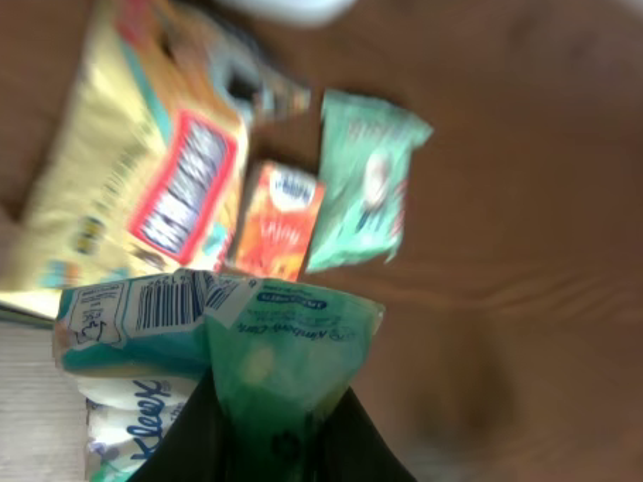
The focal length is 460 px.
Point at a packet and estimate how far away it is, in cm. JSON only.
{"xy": [373, 136], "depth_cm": 32.1}
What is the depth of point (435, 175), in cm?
40.1
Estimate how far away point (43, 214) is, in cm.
23.4
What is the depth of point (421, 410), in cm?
44.5
